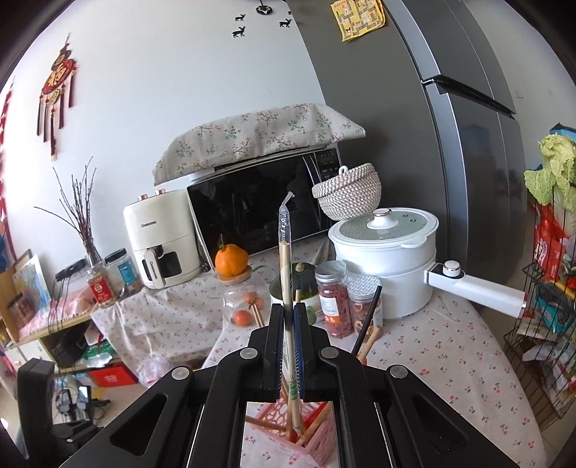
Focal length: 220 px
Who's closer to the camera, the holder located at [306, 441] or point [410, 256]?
holder located at [306, 441]
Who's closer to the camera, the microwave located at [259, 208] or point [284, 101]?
microwave located at [259, 208]
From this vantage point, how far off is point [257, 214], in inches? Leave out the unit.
23.8
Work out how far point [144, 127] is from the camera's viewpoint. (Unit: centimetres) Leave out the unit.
66.9
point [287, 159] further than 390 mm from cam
Yep.
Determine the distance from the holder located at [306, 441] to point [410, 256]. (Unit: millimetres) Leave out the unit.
314
